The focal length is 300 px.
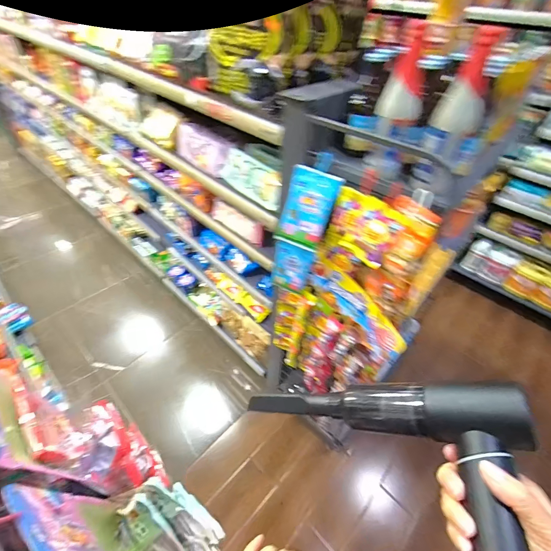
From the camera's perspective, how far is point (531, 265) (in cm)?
163.5

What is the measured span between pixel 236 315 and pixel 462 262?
5.115 feet

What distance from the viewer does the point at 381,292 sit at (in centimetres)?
61.2

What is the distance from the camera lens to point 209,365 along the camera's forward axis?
1718 millimetres

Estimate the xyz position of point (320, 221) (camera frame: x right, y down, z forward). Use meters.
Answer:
(0.093, -0.111, 0.616)

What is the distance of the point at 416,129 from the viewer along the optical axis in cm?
50.6

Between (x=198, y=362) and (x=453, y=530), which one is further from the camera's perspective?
(x=198, y=362)

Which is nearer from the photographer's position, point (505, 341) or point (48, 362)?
point (48, 362)

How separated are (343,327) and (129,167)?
4.001 feet

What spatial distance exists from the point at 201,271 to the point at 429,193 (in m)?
1.153

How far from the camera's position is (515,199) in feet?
5.217

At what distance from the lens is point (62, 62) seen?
1.294 metres

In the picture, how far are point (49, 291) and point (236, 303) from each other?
47.94 inches

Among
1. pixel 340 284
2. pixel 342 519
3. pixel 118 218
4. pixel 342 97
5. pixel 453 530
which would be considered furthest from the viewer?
pixel 118 218

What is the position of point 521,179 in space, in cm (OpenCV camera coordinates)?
(122.3, -47.8, 148.5)

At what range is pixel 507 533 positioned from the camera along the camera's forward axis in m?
0.232

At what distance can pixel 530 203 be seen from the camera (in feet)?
4.954

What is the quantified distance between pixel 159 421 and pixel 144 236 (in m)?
1.056

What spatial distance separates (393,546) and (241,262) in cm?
120.8

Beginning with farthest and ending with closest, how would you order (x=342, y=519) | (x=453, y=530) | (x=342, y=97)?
1. (x=342, y=519)
2. (x=342, y=97)
3. (x=453, y=530)

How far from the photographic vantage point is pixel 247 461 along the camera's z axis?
121.3 centimetres

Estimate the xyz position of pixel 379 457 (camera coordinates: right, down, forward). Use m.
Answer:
(0.426, 0.746, 1.227)

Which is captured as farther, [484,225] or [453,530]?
[484,225]
